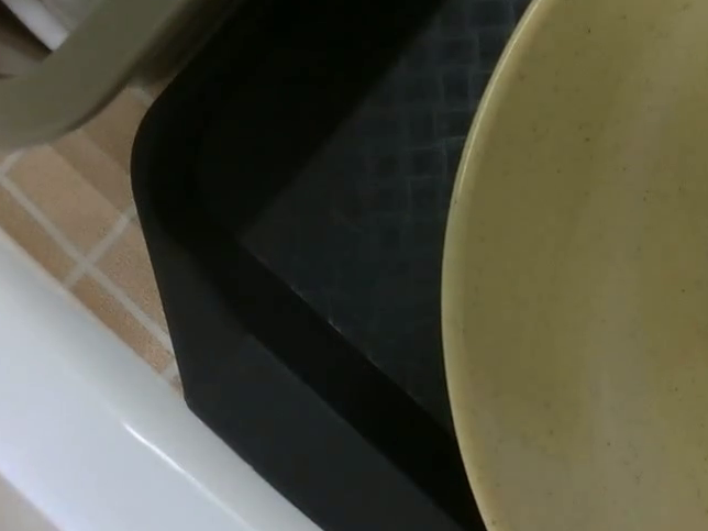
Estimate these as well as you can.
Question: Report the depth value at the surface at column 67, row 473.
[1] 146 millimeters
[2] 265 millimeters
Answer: 1

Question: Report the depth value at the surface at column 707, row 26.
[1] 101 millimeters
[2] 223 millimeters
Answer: 2

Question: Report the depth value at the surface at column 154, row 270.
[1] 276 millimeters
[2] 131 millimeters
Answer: 1

